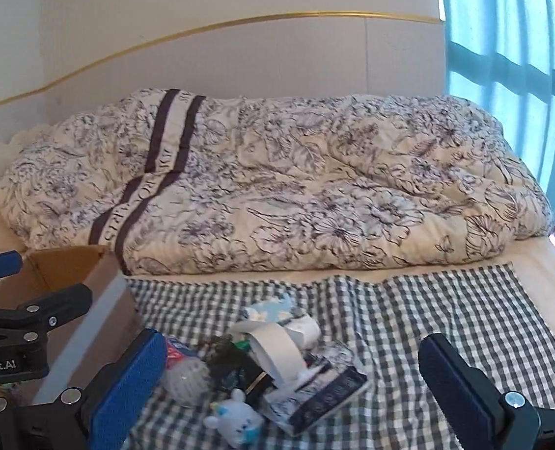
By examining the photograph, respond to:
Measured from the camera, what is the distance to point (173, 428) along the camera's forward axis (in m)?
0.285

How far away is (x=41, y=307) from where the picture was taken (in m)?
0.115

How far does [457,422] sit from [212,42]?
1.369 meters

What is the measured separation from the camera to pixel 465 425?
61mm

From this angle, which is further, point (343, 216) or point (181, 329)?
point (343, 216)

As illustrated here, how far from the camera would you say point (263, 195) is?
2.164 feet

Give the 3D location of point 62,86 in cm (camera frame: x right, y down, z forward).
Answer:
(-121.6, -80.1, 125.8)

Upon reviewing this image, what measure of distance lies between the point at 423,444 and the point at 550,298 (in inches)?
13.97

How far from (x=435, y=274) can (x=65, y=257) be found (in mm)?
631

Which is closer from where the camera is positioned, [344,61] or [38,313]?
[38,313]

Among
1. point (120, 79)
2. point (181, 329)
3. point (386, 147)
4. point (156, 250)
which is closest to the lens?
point (181, 329)

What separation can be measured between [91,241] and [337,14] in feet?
3.779

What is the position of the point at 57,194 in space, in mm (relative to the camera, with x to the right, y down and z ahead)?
(-674, -106, 748)

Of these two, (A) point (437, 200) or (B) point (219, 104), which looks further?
(B) point (219, 104)

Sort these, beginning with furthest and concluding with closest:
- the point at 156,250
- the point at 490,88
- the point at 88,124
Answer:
1. the point at 490,88
2. the point at 88,124
3. the point at 156,250

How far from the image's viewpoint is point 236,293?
19.95 inches

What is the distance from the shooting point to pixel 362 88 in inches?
43.54

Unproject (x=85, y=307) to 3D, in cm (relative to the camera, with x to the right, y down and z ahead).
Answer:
(-11.3, 4.6, 14.7)

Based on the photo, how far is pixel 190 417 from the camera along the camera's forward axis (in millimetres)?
305

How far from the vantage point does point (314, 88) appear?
44.74 inches

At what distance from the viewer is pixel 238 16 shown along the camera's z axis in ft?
3.392

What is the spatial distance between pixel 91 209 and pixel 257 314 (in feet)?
1.846

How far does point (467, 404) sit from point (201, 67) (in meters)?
1.370
